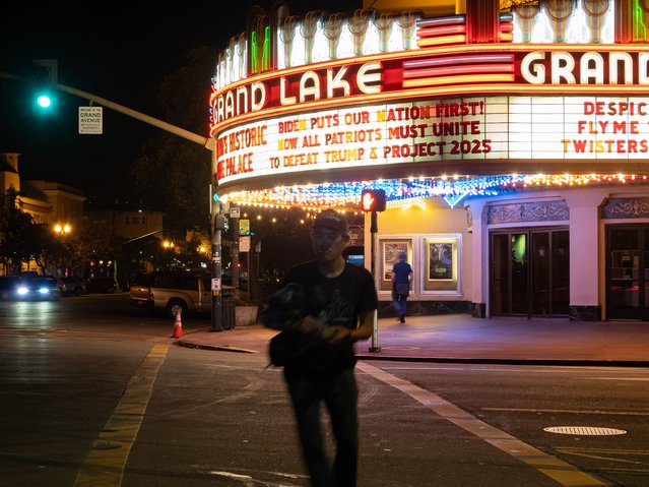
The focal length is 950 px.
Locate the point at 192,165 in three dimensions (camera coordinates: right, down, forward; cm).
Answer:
(-532, -315, 3819)

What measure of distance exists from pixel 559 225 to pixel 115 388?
50.2ft

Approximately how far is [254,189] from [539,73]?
25.8ft

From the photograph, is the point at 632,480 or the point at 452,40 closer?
the point at 632,480

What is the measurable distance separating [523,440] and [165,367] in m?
8.08

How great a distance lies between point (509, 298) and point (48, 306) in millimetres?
24808

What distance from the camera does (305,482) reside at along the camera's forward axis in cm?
729

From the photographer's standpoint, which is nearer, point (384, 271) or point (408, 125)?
point (408, 125)

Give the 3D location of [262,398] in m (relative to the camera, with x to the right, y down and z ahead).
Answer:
(-0.78, 1.93, 11.87)

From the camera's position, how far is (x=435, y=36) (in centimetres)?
2052

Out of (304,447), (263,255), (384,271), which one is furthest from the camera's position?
(263,255)

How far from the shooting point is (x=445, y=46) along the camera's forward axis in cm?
2047

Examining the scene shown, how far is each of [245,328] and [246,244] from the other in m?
2.79

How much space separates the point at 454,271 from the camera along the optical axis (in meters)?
29.3

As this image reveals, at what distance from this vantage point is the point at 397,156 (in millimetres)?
20656

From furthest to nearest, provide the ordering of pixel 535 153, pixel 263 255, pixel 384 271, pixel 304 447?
pixel 263 255 → pixel 384 271 → pixel 535 153 → pixel 304 447

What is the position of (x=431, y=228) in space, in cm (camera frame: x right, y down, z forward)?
(333, -48, 2958)

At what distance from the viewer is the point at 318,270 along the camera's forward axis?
5844mm

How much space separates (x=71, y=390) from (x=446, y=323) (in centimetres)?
1481

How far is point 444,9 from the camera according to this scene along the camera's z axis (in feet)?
94.0

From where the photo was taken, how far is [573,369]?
15969 mm

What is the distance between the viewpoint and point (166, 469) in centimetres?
777
